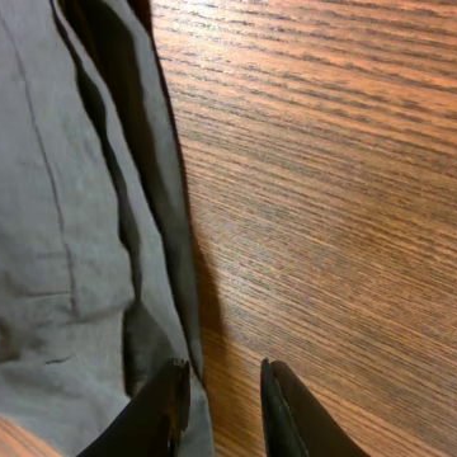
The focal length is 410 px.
The lateral move that lines the hand up with the pale blue-grey garment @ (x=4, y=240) is 10.4 cm to the left.
The approach-axis offset between the TCP and the pale blue-grey garment is 10.0 cm.
